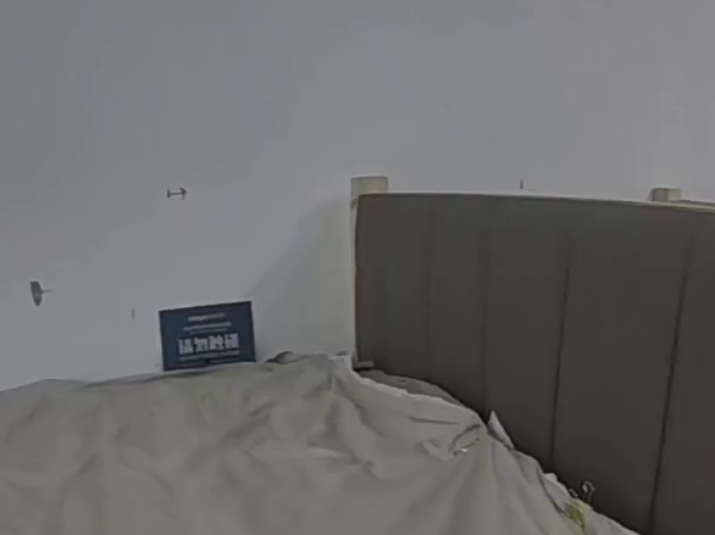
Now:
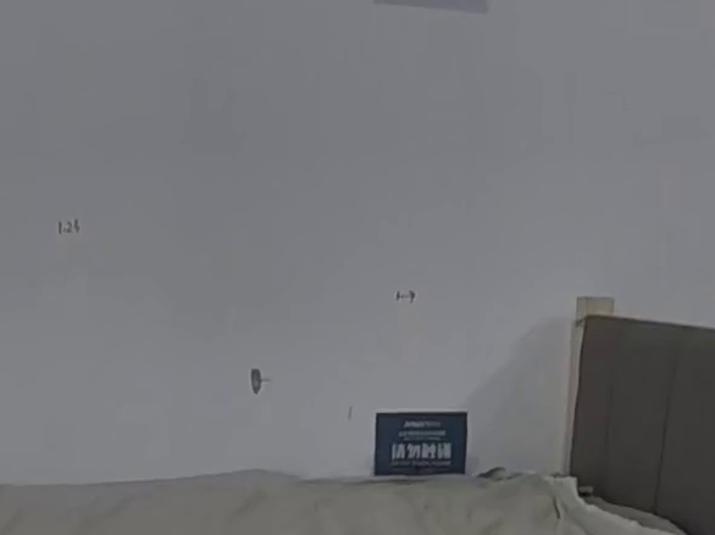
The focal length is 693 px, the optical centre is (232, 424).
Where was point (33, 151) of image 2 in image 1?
out of view
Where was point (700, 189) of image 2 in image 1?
[480, 65]
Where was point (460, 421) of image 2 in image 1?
[245, 310]
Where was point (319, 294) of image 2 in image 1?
[89, 200]
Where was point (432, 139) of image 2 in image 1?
[193, 37]
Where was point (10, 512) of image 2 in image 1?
out of view
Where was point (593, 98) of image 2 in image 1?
out of view
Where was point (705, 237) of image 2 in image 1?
[487, 111]
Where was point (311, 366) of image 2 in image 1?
[89, 272]
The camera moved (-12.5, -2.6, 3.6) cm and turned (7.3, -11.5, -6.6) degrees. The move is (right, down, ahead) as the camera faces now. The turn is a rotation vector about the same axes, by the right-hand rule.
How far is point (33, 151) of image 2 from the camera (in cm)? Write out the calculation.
Match in image 1: out of view, so can't triangulate
Depth: about 117.3 cm
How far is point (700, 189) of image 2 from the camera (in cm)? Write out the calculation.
Match in image 1: (480, 65)
Lens distortion: too large to triangulate
Depth: about 115.2 cm
